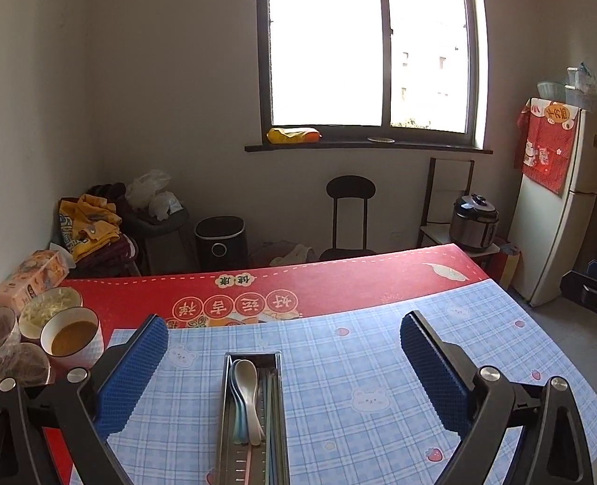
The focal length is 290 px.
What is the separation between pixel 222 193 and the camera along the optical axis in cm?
135.6

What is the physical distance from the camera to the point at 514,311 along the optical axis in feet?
1.859

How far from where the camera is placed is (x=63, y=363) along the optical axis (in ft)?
1.206

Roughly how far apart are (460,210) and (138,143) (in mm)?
1662

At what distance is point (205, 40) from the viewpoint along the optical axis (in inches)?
40.18

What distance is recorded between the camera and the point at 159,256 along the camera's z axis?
1359 millimetres

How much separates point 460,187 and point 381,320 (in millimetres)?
1441

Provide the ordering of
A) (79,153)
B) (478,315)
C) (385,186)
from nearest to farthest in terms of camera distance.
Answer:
(478,315) → (79,153) → (385,186)

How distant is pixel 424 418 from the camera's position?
0.376 m

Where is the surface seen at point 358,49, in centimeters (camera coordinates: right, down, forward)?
(34.0, -103.4, 128.2)

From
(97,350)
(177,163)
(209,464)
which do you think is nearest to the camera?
(209,464)

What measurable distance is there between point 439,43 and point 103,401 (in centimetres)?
203.1

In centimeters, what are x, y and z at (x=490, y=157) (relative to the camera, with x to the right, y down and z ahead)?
(129.4, -54.9, 156.8)

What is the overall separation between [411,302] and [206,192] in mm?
1068

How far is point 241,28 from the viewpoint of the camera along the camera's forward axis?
3.385ft

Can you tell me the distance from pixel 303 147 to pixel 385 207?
0.589 m

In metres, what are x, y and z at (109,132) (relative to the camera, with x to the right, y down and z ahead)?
(-0.902, -0.524, 1.099)

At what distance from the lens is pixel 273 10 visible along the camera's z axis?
1.110 metres

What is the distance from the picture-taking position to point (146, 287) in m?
0.678

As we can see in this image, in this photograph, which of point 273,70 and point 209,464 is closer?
point 209,464

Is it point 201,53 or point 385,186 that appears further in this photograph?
point 385,186

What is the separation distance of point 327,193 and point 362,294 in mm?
848
